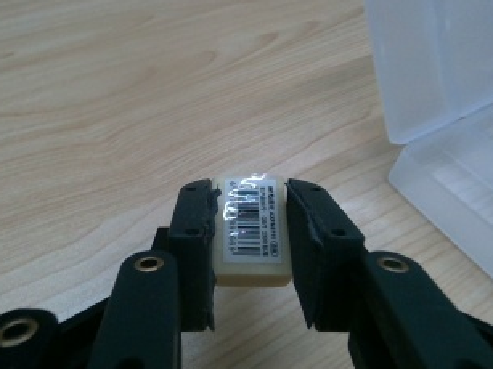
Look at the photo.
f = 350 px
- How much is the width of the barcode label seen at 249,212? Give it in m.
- 0.014 metres
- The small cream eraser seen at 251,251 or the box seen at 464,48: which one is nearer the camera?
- the small cream eraser
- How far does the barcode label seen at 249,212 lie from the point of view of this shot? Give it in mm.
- 92 millimetres
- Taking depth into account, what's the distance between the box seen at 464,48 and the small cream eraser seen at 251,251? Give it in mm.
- 162 millimetres
